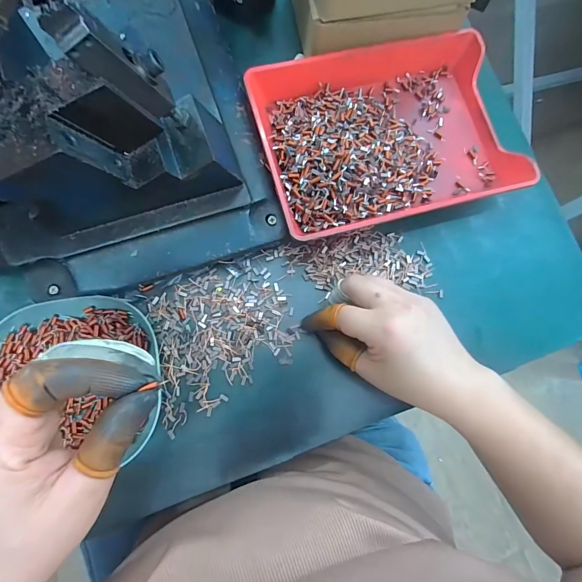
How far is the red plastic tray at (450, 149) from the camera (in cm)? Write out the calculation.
Edges: (287, 228), (538, 166)
Real size: about 25.1 cm
Size in the image = sqrt((538 - 287)^2 + (228 - 166)^2) = 259 px
Focal length: about 340 px
Distance from the camera = focal length * real size / size in the image = 340 * 25.1 / 259 = 32.9 cm
